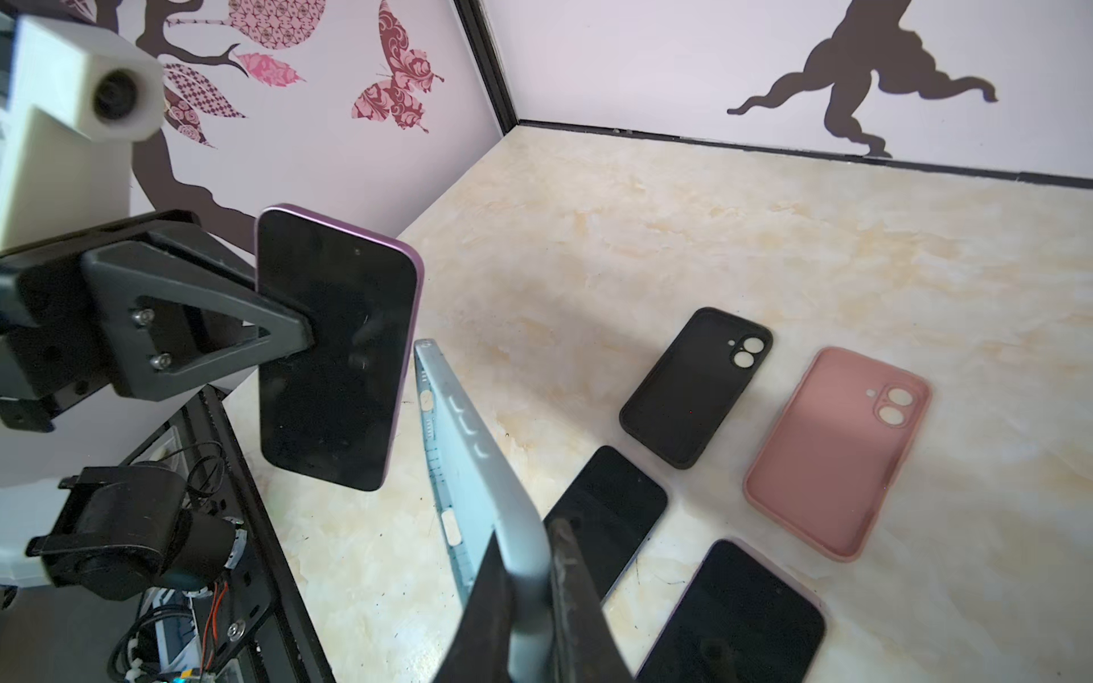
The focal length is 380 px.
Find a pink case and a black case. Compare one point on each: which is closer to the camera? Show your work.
Pink case: pixel (835, 451), depth ≈ 28.7 cm
Black case: pixel (698, 385), depth ≈ 35.0 cm
Compare the depths: 28.7 < 35.0
Answer: pink case
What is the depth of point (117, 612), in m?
0.418
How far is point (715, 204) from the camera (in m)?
0.479
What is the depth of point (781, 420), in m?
0.311
